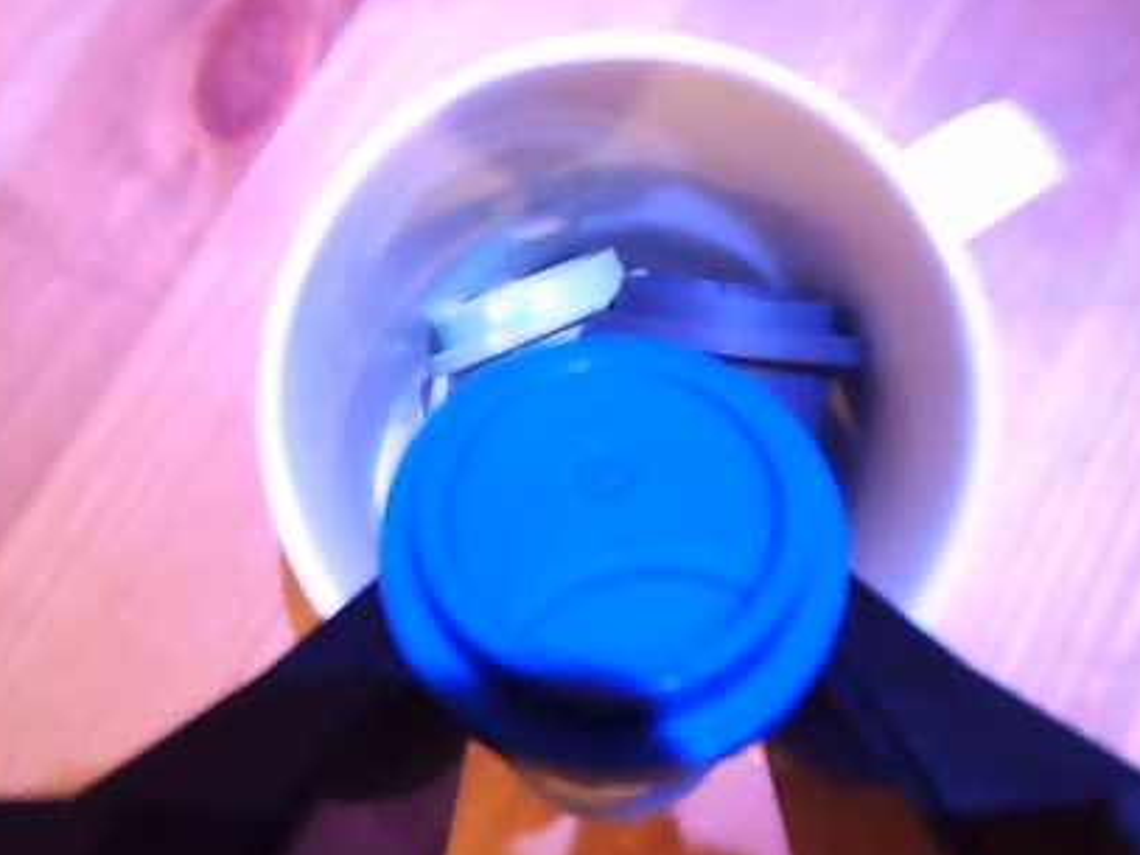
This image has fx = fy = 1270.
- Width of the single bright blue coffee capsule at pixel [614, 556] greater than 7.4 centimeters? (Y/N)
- N
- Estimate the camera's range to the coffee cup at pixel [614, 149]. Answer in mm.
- Roughly 177 millimeters
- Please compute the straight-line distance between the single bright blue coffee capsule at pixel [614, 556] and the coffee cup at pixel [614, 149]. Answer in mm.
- Roughly 101 millimeters
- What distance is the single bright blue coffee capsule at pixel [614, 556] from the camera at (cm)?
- Roughly 8.1 centimeters
